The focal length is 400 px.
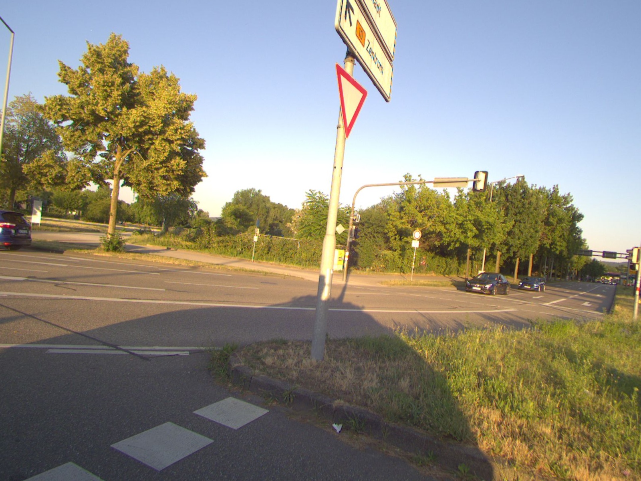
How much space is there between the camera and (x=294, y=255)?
1211 inches

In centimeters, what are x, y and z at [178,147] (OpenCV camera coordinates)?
(-694, -440, 1997)

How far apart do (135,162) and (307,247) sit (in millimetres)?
13787

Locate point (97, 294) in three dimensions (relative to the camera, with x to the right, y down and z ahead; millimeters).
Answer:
(-4895, 1140, 8945)

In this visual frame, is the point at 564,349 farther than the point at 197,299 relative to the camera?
No

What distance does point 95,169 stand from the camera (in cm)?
2102

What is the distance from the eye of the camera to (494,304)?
18.1 m

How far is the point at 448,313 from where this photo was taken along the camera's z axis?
12848mm

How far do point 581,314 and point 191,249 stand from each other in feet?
82.6

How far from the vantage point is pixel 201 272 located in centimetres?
1780

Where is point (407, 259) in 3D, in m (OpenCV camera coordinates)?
(7.68, 1.62, 34.40)

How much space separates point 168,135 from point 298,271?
34.6 ft

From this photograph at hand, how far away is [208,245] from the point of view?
3363cm

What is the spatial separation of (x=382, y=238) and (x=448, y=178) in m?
16.7

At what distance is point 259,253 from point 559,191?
148 ft

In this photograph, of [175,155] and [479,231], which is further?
[479,231]

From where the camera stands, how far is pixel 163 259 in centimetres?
2156

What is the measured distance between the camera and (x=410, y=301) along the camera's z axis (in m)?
15.5

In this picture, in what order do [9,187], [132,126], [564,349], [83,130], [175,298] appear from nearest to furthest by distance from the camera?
[564,349]
[175,298]
[132,126]
[83,130]
[9,187]

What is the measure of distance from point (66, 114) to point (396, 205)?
2486 cm

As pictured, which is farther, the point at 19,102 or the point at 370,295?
the point at 19,102

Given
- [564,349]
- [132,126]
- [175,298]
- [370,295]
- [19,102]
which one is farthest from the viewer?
[19,102]

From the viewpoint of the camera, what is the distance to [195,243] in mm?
35950
